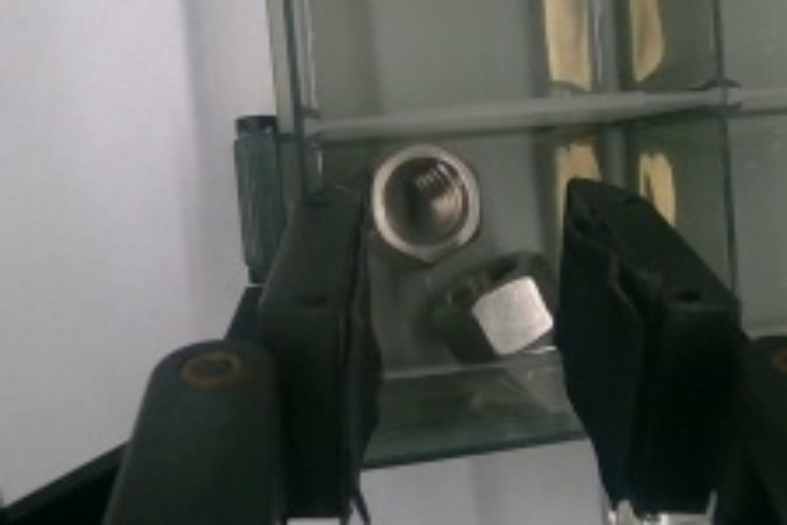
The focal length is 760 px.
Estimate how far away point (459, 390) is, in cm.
13.6
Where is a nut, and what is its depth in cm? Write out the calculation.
Pixel: (491, 309)
Endpoints: (483, 271), (509, 354)
Size in the image = sqrt((509 - 483)**2 + (354 - 271)**2) = 87 px
Physical size ~ 1.7 cm
Depth = focal length * physical size / size in the image = 760 * 1.7 / 87 = 14.9 cm
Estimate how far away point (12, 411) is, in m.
0.141
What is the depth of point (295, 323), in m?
0.070
